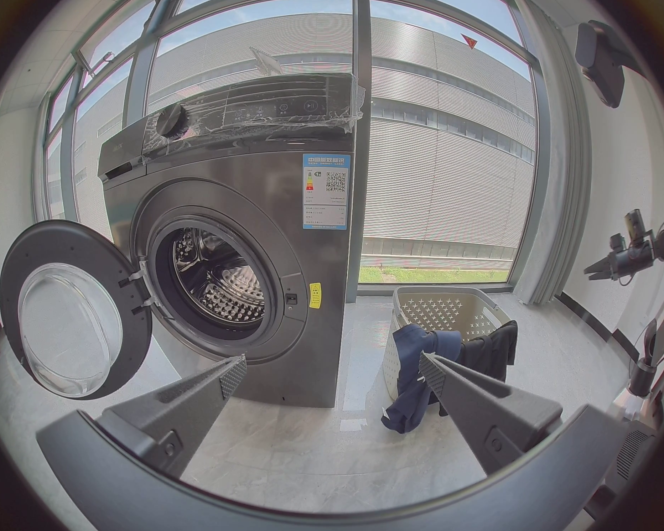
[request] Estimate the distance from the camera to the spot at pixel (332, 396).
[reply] 482 mm
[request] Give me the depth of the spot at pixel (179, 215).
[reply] 274 mm
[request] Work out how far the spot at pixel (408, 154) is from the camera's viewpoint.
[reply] 890 mm
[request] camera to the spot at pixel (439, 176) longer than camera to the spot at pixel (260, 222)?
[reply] yes
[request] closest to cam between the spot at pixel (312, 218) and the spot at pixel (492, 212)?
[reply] the spot at pixel (312, 218)
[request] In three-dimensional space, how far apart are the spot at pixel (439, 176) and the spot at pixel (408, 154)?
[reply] 235 mm
